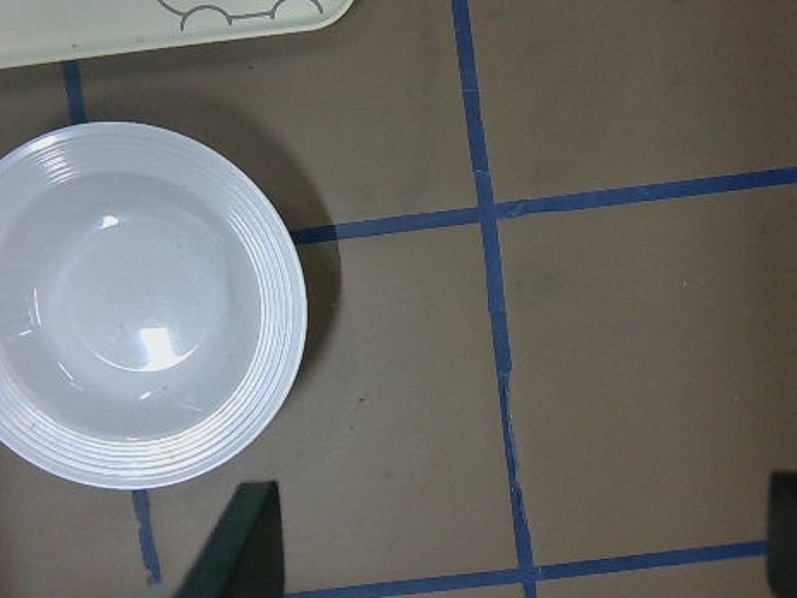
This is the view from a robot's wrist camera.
Q: In this wrist-cam shot, is the plate at (121, 303) on the left or the right side of the fingers?
A: Easy: left.
Q: What's the remaining forward stroke to the plate at (121, 303)?
A: Something like 33.6 cm.
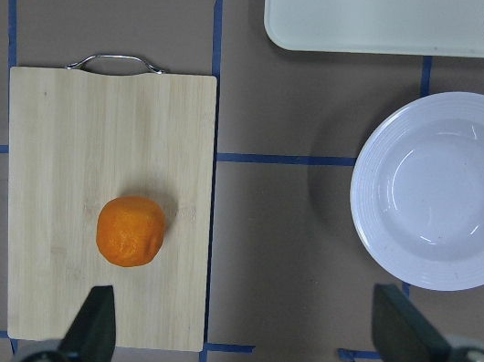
Q: In this wrist-cam shot, is the orange at (131, 231) on the left or the right side of the fingers?
A: Easy: left.
Q: What's the remaining forward stroke to the orange at (131, 231)?
A: Something like 26.4 cm.
